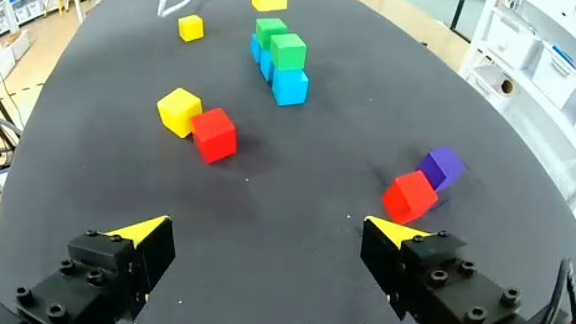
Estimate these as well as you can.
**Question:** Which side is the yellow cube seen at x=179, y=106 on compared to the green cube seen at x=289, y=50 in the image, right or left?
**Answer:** Left

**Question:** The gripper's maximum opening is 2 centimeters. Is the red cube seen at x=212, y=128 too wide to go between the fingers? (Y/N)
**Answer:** Y

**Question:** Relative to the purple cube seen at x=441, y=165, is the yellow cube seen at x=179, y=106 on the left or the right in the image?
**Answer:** Left

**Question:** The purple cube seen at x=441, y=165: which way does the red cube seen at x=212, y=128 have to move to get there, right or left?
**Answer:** Right

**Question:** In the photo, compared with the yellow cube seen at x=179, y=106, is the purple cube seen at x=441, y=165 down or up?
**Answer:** Down

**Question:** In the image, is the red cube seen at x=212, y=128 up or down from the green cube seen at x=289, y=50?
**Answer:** Down

